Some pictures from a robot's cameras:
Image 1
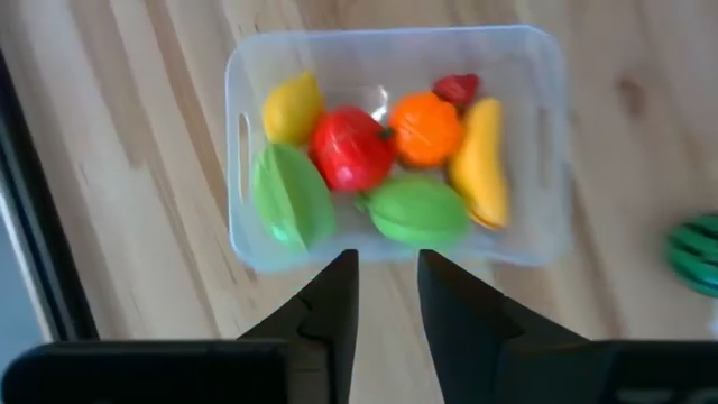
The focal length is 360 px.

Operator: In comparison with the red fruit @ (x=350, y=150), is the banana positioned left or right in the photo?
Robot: Right.
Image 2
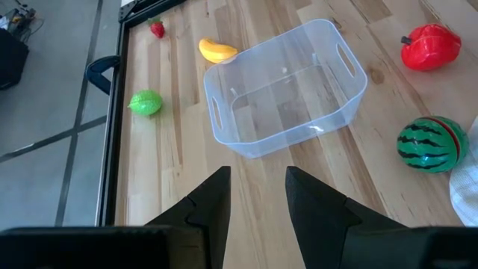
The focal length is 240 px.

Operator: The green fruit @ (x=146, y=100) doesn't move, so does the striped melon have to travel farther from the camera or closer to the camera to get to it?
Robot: Farther.
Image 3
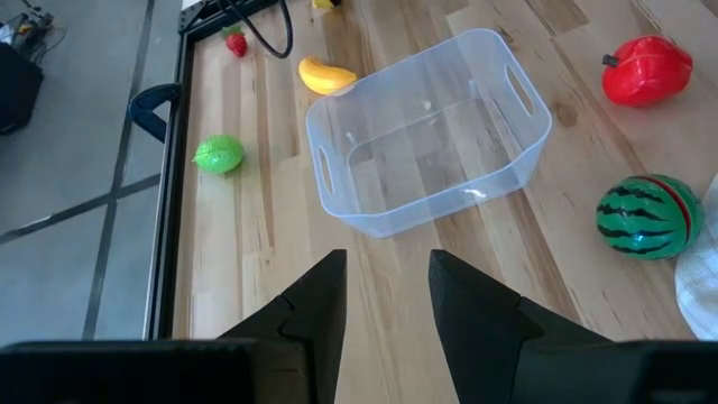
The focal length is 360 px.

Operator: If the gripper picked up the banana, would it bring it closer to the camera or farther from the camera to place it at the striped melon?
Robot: Closer.
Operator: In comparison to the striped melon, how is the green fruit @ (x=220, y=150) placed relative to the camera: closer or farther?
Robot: Farther.
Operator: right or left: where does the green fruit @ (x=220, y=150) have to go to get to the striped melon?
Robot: Right.
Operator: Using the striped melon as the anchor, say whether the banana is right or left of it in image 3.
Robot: Left.
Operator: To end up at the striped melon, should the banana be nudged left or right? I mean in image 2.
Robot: Right.
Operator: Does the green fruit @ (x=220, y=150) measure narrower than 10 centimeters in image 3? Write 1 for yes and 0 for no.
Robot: 1
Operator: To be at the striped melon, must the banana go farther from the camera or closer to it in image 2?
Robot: Closer.
